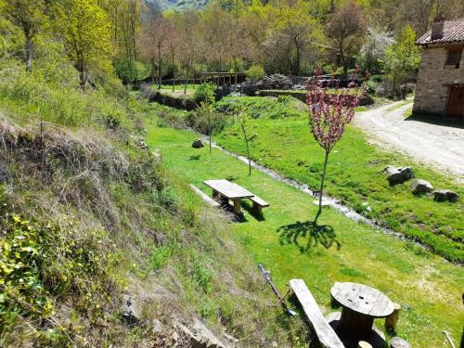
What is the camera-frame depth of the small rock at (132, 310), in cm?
384.8
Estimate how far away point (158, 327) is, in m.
3.86
